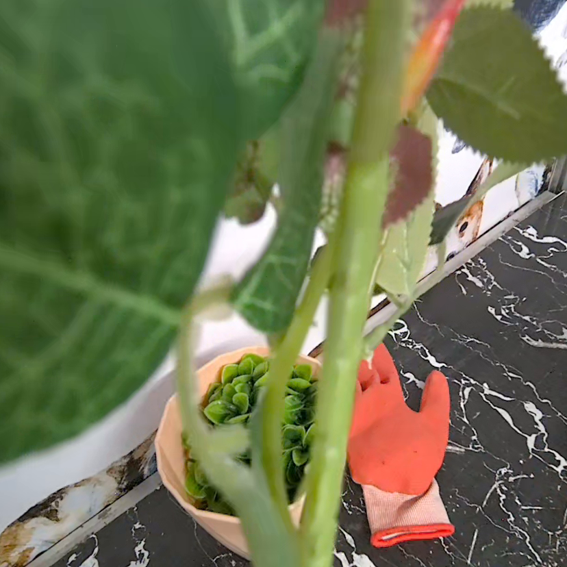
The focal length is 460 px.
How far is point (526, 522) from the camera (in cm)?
38.6
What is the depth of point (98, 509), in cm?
42.9
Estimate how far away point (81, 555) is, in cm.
39.2
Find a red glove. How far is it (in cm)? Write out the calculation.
Pixel: (397, 440)
Endpoints: (397, 371), (402, 542)
Size in pixels = √((402 - 397)² + (542 - 371)²) = 171 px
Actual size ≈ 15.6 cm
Distance = focal length × actual size / size in pixels = 460 × 15.6 / 171 = 42.0 cm
